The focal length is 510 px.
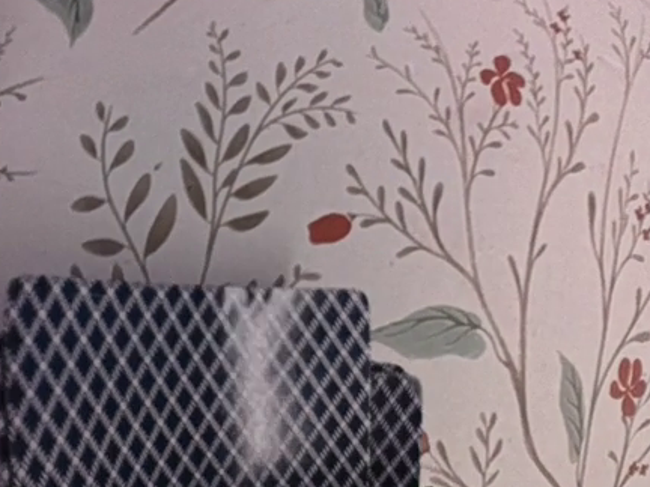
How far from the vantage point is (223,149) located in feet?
0.344

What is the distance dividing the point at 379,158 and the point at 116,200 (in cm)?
5.7

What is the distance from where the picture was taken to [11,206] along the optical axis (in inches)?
3.66

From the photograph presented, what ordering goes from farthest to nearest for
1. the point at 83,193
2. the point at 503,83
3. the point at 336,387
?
the point at 503,83
the point at 83,193
the point at 336,387

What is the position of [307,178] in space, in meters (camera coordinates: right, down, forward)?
(-0.004, -0.014, 0.108)

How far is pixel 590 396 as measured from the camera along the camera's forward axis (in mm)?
118

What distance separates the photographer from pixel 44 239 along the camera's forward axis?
0.094 meters

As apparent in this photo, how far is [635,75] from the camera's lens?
0.138 m

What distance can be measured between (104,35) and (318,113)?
5.2 cm

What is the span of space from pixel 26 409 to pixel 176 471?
0.072 feet

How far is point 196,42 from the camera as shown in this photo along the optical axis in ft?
0.351

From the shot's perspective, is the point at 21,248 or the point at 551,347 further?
the point at 551,347

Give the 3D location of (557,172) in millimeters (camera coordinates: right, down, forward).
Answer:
(61, -19, 124)

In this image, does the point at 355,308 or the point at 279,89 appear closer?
the point at 355,308

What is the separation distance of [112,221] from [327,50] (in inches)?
2.44

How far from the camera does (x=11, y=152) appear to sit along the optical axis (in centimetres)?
9.4

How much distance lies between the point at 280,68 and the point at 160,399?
0.078 meters

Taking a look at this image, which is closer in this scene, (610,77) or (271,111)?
(271,111)

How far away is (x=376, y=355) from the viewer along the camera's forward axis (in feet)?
0.348

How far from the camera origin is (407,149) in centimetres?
11.5

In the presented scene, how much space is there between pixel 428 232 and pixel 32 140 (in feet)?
0.292

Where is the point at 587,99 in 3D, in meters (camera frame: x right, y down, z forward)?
(0.076, -0.041, 0.131)

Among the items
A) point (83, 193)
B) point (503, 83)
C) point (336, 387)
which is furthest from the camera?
point (503, 83)
